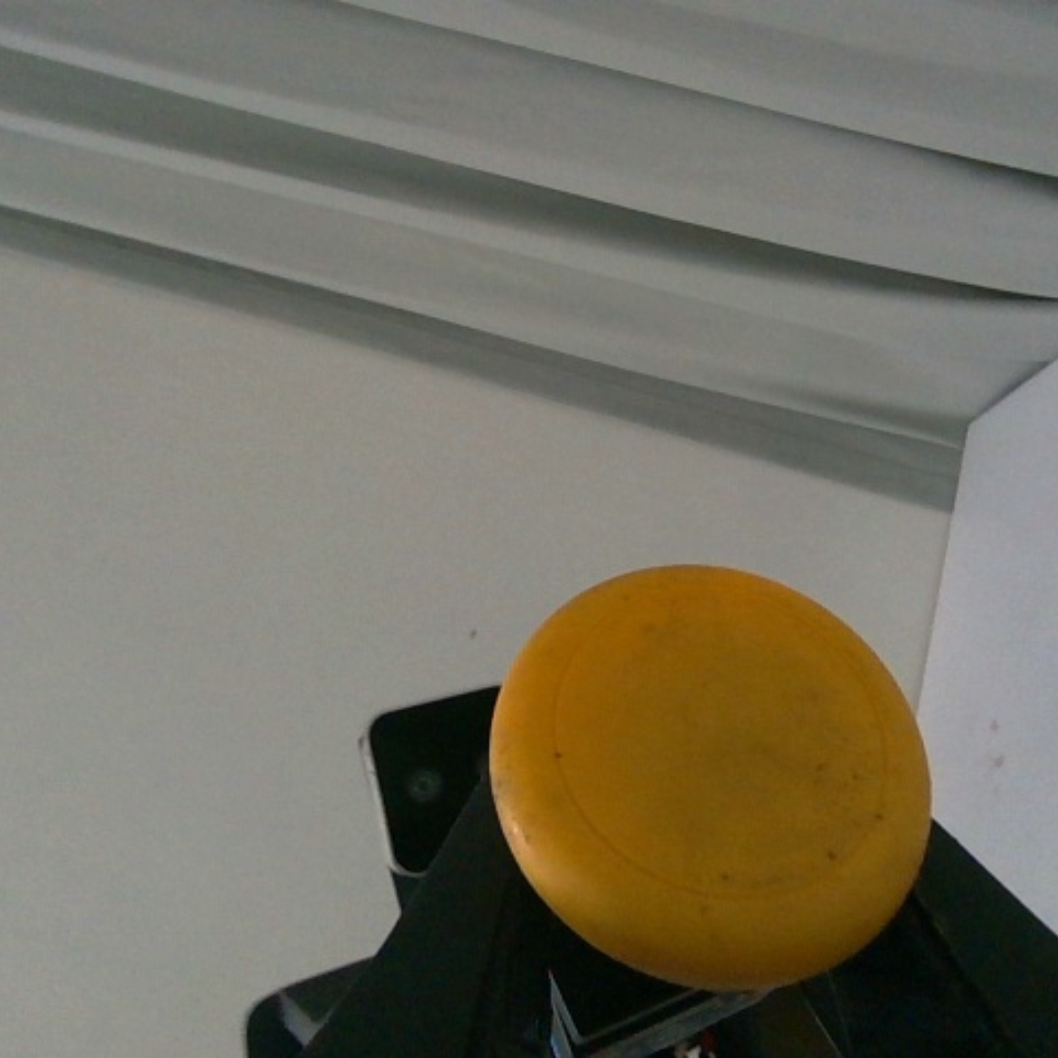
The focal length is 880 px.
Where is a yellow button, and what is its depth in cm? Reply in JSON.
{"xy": [706, 750], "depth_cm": 7.0}
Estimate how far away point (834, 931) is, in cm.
6.4
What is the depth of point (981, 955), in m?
0.064
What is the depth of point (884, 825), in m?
0.068
